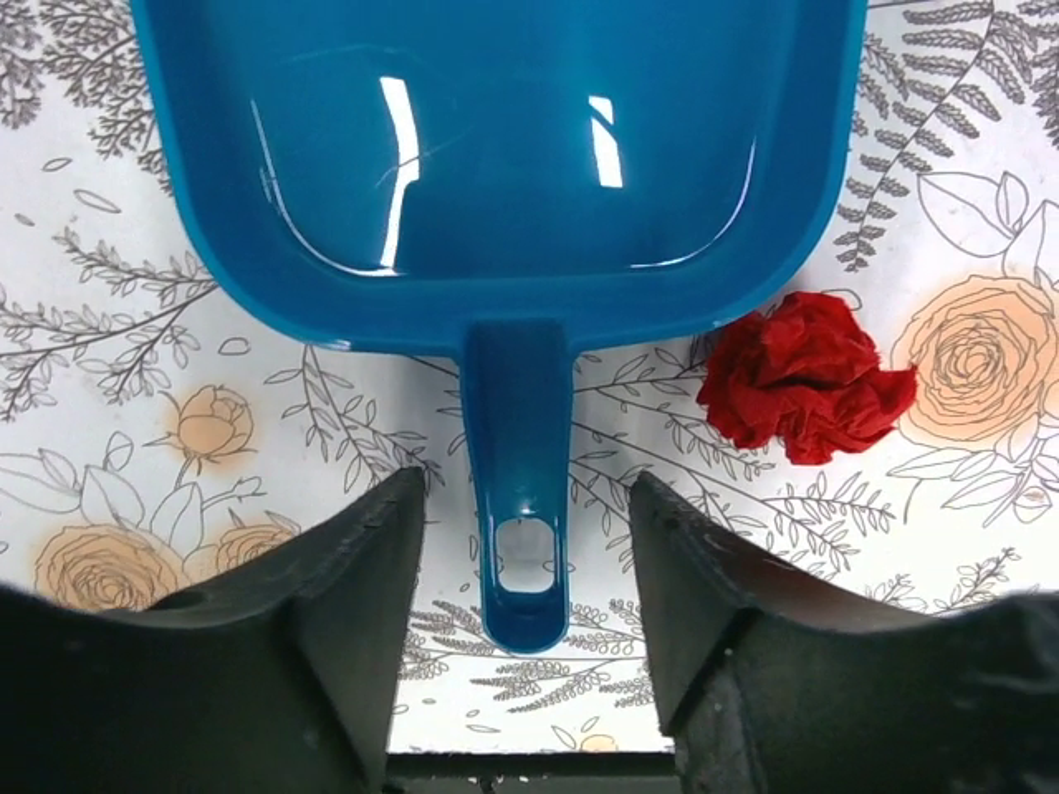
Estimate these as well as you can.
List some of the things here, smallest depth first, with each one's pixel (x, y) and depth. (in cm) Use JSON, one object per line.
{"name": "red crumpled paper", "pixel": [805, 374], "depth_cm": 12.2}
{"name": "blue dustpan", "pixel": [508, 191], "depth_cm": 12.8}

